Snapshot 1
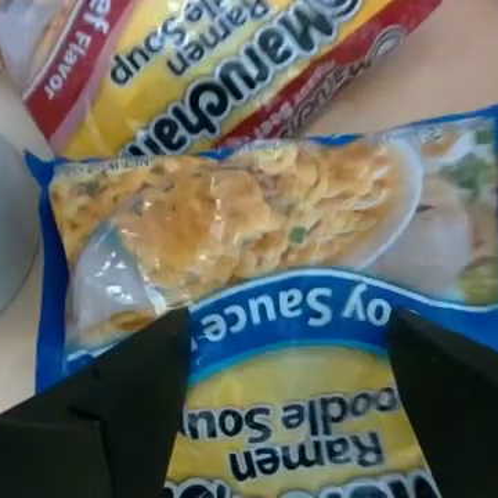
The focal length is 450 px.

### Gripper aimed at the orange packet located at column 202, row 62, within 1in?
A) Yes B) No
B

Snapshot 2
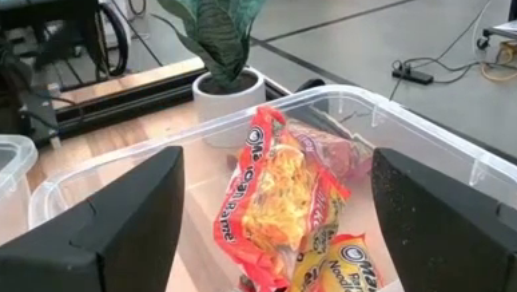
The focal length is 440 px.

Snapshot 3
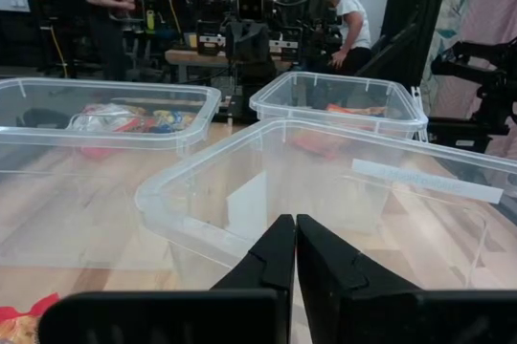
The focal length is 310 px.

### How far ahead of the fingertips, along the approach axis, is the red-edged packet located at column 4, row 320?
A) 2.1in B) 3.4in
B

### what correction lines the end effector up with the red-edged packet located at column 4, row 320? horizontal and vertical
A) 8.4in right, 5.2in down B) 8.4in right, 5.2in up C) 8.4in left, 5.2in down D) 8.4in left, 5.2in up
C

